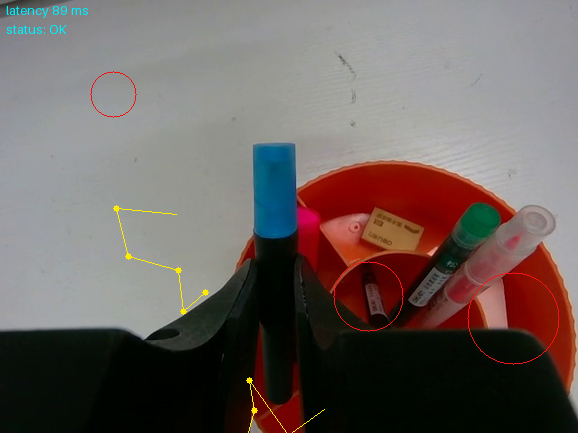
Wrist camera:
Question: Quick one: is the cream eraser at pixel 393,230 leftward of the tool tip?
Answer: No

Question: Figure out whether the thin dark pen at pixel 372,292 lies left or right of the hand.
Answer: Right, that's it.

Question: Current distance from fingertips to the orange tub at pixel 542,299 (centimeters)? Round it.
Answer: Around 13 centimeters to the orange tub at pixel 542,299.

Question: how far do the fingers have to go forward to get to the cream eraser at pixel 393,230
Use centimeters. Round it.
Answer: 5 centimeters.

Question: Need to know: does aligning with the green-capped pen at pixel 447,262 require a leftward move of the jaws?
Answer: No

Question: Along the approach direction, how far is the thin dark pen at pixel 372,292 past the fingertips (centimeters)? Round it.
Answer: About 1 centimeter, forward only.

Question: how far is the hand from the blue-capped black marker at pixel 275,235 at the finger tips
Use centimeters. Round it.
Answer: Close to 3 centimeters.

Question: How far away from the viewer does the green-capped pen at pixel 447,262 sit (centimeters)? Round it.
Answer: It's roughly 12 centimeters from the lens.

